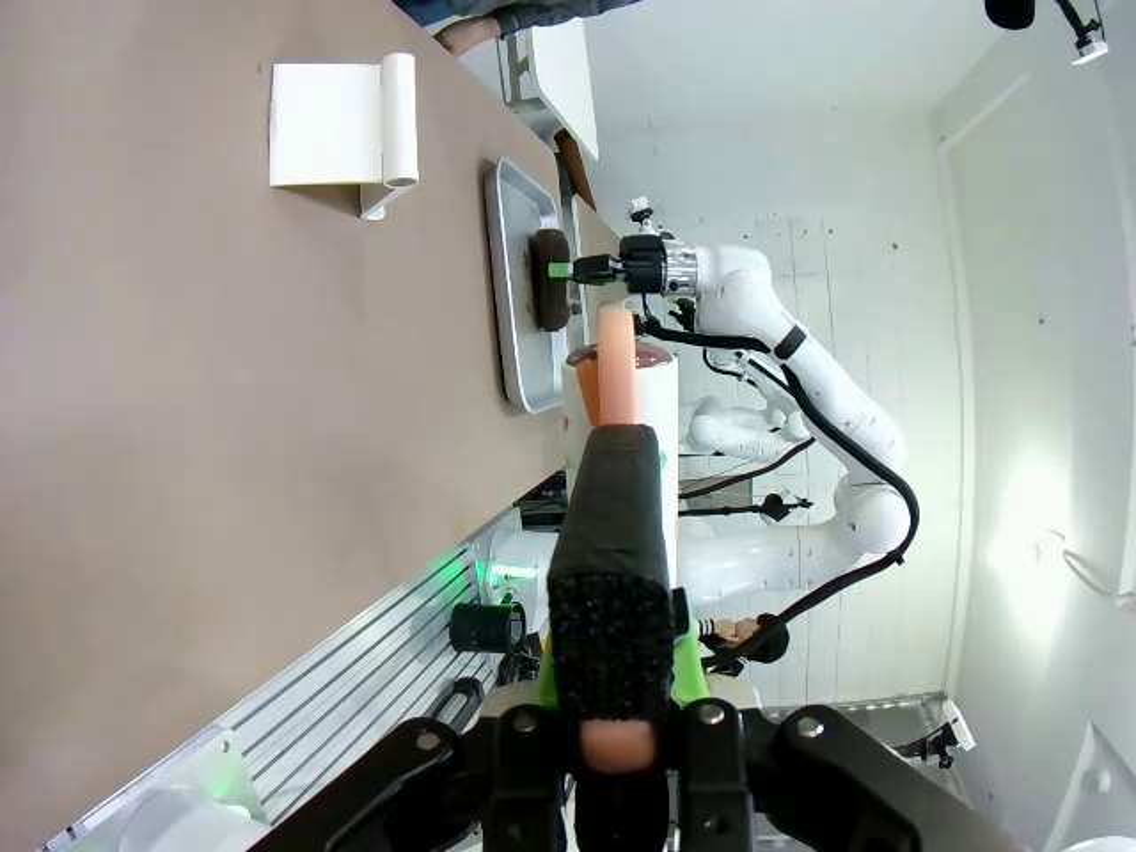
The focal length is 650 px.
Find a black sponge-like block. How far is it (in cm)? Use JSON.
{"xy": [551, 244], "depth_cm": 99.0}
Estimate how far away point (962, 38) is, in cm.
213.7
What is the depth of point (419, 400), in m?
0.629
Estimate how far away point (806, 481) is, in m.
3.574
